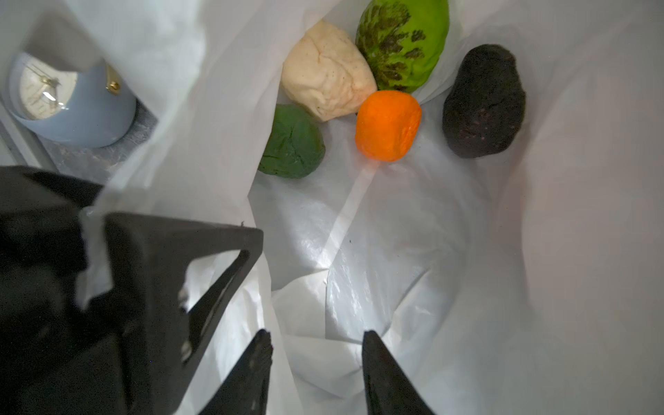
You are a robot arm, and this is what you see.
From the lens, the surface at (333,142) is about 22 cm away.
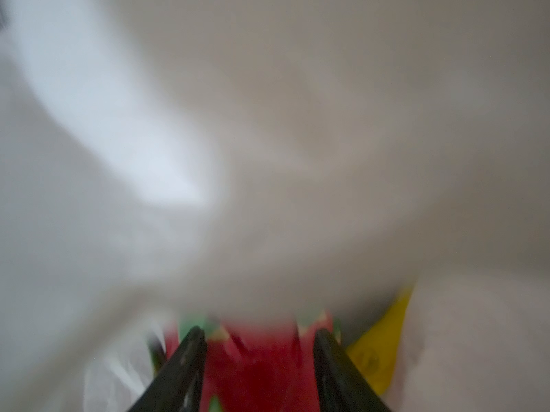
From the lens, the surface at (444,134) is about 18 cm away.
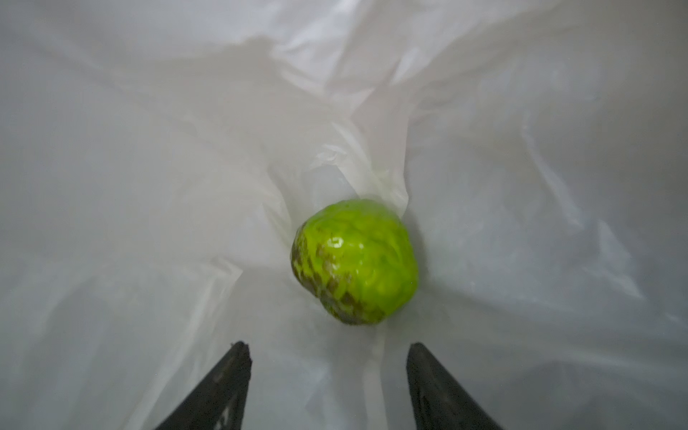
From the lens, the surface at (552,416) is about 11 cm away.
